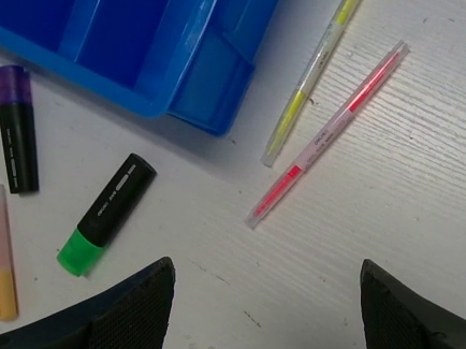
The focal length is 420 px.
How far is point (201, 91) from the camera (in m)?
0.248
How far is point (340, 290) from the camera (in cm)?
27.5
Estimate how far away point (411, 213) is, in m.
0.261
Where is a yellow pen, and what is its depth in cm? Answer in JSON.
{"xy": [321, 59], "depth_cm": 27.1}
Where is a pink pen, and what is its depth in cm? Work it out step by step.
Location: (329, 134)
Edges: (248, 225), (406, 45)
Apparent size = sqrt((406 - 248)^2 + (225 - 45)^2) = 240 px
Actual size: about 15.4 cm
Distance from the camera = focal length * actual size / apparent size = 420 * 15.4 / 240 = 26.9 cm
